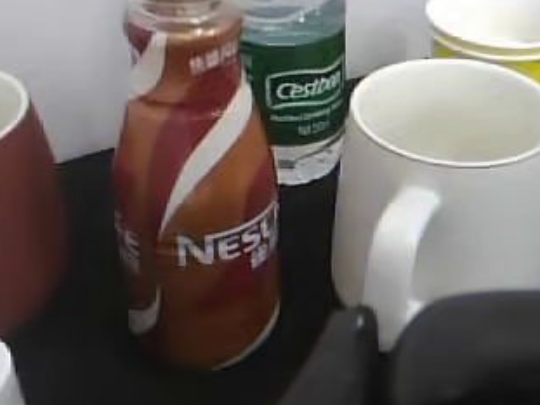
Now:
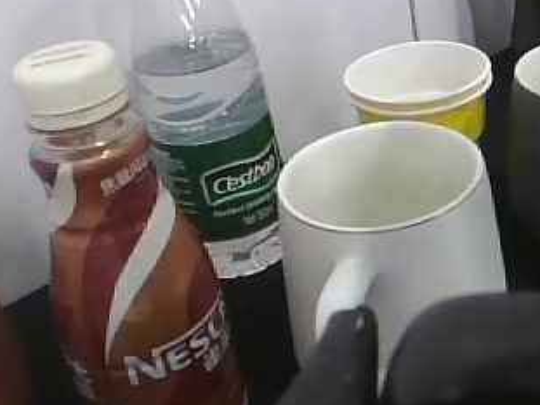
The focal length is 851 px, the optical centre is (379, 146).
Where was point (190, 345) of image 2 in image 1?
[242, 238]
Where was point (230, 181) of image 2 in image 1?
[294, 88]
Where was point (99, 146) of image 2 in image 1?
[194, 23]
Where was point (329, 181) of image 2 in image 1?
[398, 108]
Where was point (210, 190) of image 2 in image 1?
[273, 93]
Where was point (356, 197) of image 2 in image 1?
[422, 129]
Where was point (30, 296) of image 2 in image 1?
[78, 160]
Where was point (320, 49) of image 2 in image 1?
out of view
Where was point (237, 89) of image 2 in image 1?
out of view
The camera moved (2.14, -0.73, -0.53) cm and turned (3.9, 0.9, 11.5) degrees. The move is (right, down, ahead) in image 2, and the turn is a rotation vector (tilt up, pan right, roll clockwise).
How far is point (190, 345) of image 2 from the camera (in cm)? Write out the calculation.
Same point in image 1: (242, 238)
Lens distortion: small
Without the rotation = (242, 238) rotated by (-3.9, -0.9, -11.5) degrees = (254, 324)
Parallax in x = 254 − 190 = 64 px
Pixels from centre = 254 − 379 = -125 px
Depth = (focal length × move right − pixels from centre × move ahead) ÷ parallax = (851 × 2.14 − (-125) × (-0.53)) ÷ 64 = (1821.14 − 66.25) ÷ 64 = 1754.89 ÷ 64 = 27.4 cm
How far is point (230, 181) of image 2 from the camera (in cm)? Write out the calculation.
Same point in image 1: (294, 88)
Lens distortion: small
Without the rotation = (294, 88) rotated by (-3.9, -0.9, -11.5) degrees = (277, 165)
Parallax in x = 277 − 230 = 47 px
Pixels from centre = 277 − 379 = -102 px
Depth = (focal length × move right − pixels from centre × move ahead) ÷ parallax = (851 × 2.14 − (-102) × (-0.53)) ÷ 47 = (1821.14 − 54.06) ÷ 47 = 1767.08 ÷ 47 = 37.6 cm
